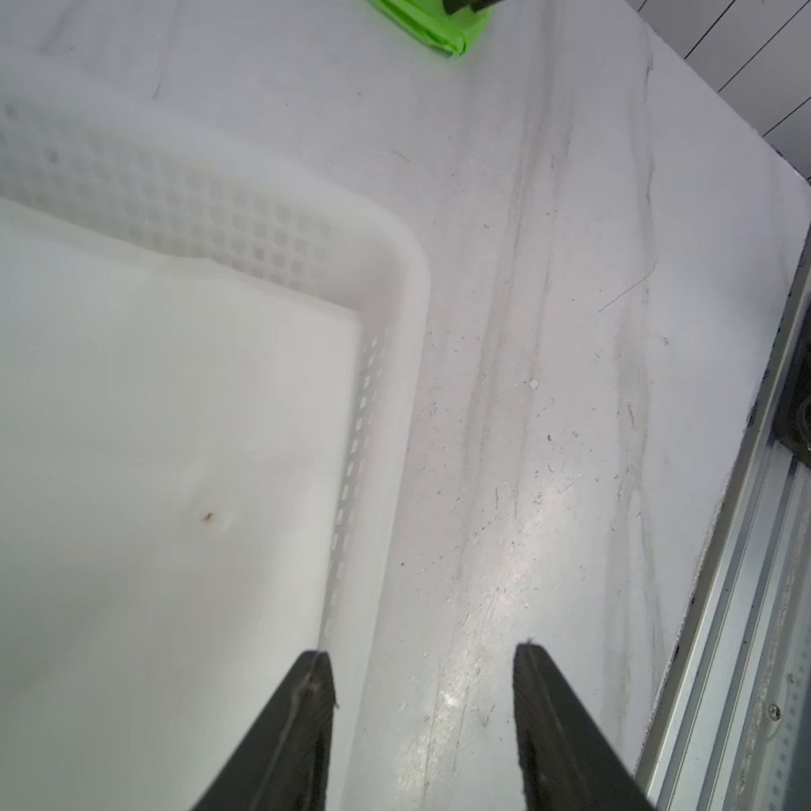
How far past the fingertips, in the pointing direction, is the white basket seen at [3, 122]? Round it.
Along the tool axis, the white basket sits beyond the tool tip by 17 cm.
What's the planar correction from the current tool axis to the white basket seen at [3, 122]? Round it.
The alignment correction needed for the white basket seen at [3, 122] in the gripper's own frame is 17 cm to the left and 10 cm up.
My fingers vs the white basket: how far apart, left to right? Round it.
Measured sideways from the fingers, the position of the white basket is 17 cm to the left.
